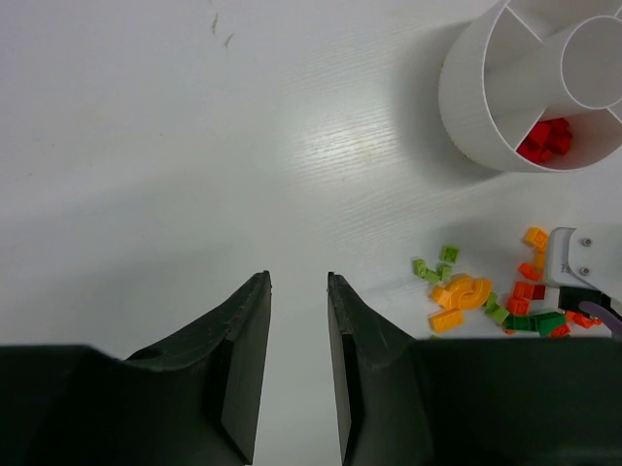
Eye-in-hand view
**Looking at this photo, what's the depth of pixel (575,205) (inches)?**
16.0 in

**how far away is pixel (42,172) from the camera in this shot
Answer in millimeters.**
324 mm

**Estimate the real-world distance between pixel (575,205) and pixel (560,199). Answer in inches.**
0.8 in

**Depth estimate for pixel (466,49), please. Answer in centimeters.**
29.8 cm

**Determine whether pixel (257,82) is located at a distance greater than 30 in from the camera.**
no

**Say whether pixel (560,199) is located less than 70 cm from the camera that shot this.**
yes

